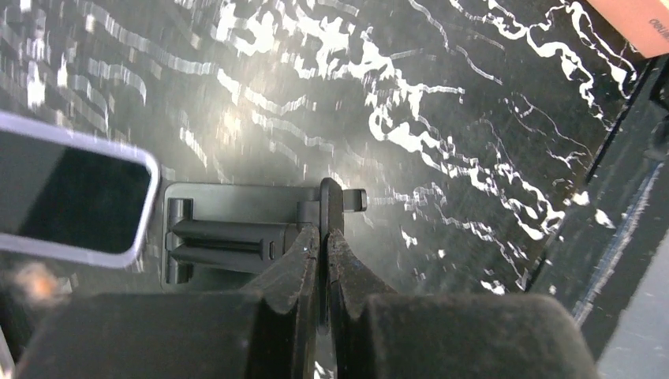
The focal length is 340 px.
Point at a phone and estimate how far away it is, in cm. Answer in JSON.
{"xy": [80, 179], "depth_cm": 21.6}
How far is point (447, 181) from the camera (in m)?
0.294
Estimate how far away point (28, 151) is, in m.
0.208
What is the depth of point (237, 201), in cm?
21.5
